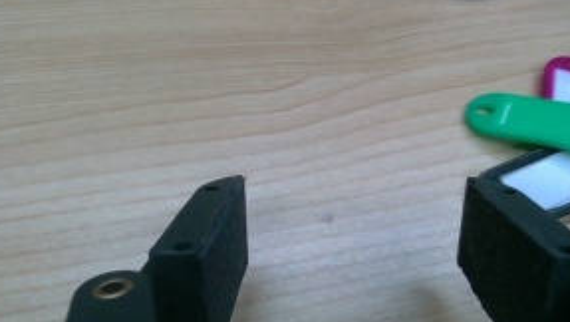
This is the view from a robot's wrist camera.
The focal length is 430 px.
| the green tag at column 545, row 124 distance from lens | 0.132 m |
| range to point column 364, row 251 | 0.119 m |
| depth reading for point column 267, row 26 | 0.175 m |
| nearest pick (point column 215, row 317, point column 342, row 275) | point column 215, row 317 |
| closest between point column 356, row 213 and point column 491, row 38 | point column 356, row 213 |
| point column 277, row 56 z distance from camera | 0.164 m |
